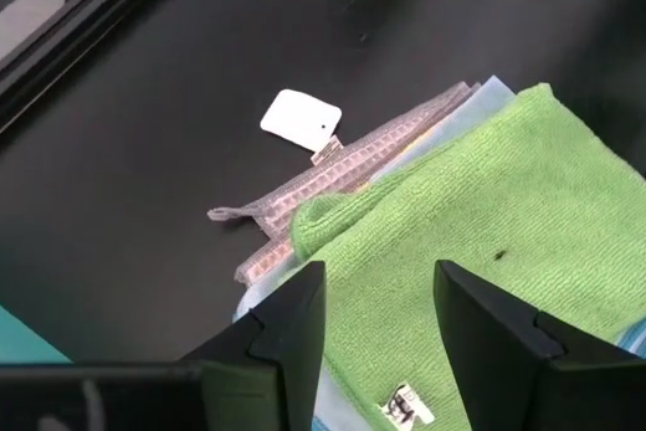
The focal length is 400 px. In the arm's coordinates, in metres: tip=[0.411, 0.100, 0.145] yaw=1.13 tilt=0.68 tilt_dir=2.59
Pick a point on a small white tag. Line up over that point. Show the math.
Small white tag: at (404, 408)
Spot straight below the gripper: (349, 311)
Offset right in the image: about 0.027 m
Offset up in the image: about -0.045 m
Image right, in the arm's axes = (cos(yaw), sin(yaw)) = (cos(1.13), sin(1.13)) = (0.427, 0.904)
Image up, in the arm's axes = (-sin(yaw), cos(yaw)) = (-0.904, 0.427)
Move = offset right * image right + offset up * image up = 0.027 * (0.427, 0.904) + (-0.045) * (-0.904, 0.427) = (0.052, 0.005) m
New position = tip + move = (0.411, 0.100) + (0.052, 0.005) = (0.463, 0.105) m
Length of the move = sqrt(0.052^2 + 0.005^2) = 0.052 m
Lined up before the move (within 0.02 m)? 0.052 >= 0.02, so no
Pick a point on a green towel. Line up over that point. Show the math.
Green towel: at (522, 203)
Spot straight below the gripper: (349, 311)
Offset right in the image: about 0.098 m
Offset up in the image: about 0.059 m
Image right, in the arm's axes = (cos(yaw), sin(yaw)) = (cos(1.13), sin(1.13)) = (0.427, 0.904)
Image up, in the arm's axes = (-sin(yaw), cos(yaw)) = (-0.904, 0.427)
Move = offset right * image right + offset up * image up = 0.098 * (0.427, 0.904) + 0.059 * (-0.904, 0.427) = (-0.011, 0.114) m
New position = tip + move = (0.411, 0.100) + (-0.011, 0.114) = (0.400, 0.214) m
Length of the move = sqrt((-0.011)^2 + 0.114^2) = 0.115 m
Lined up before the move (within 0.02 m)? 0.115 >= 0.02, so no
